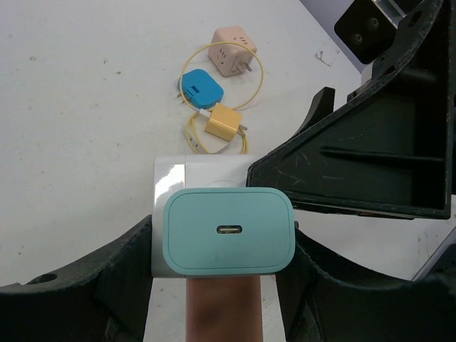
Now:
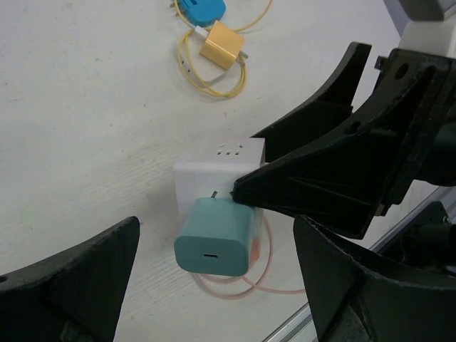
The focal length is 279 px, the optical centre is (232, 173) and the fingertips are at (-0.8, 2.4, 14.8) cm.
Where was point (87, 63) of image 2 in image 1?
[110, 148]
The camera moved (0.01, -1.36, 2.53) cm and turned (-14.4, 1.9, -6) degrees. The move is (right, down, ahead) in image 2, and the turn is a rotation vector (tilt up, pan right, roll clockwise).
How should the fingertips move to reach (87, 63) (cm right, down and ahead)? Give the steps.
Match in image 1: (110, 148)
Lens distortion: small, but the parallax is too slight for a reliable depth
Estimated depth ≈ 30.1 cm
Right of the camera ≈ -15.9 cm
Down from the camera ≈ -12.0 cm
From the fingertips = (right, down, depth) - fingertips = (-15.9, -12.0, 30.1) - (-0.8, 2.4, 14.8) = (-15.1, -14.4, 15.3) cm
If I closed now, would that point be between the fingertips? no
